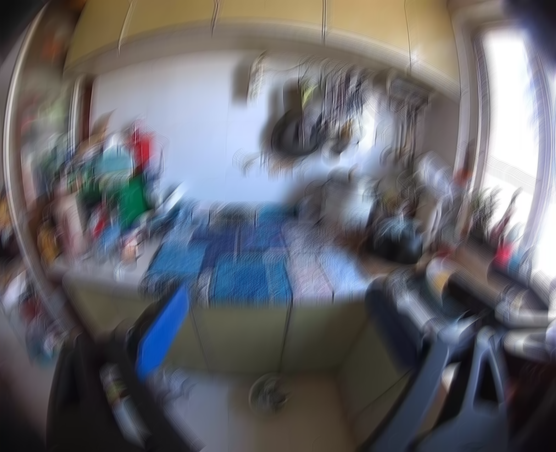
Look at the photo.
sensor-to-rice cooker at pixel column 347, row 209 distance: 0.855 m
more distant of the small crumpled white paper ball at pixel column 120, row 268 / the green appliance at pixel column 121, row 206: The green appliance
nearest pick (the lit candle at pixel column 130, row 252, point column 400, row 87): The lit candle at pixel column 130, row 252
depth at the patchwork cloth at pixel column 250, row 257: 0.738 m
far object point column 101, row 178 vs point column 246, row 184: Point column 246, row 184
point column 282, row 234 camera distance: 0.917 m
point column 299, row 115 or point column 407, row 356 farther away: Point column 299, row 115
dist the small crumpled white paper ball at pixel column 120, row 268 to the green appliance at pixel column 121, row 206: 0.255 m
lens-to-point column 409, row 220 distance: 0.909 m
